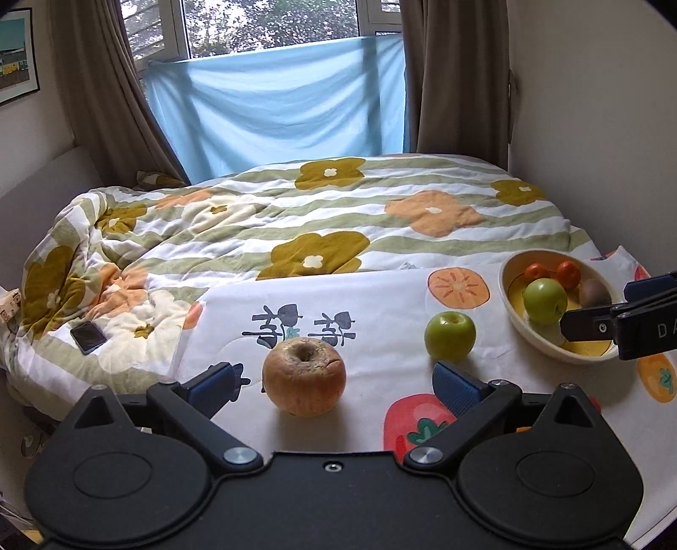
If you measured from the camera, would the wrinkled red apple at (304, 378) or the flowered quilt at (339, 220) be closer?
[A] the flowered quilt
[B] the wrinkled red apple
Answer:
[B] the wrinkled red apple
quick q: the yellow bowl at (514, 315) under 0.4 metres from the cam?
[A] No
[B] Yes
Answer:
[B] Yes
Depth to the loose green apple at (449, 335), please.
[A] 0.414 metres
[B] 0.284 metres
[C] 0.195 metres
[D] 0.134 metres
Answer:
[B] 0.284 metres
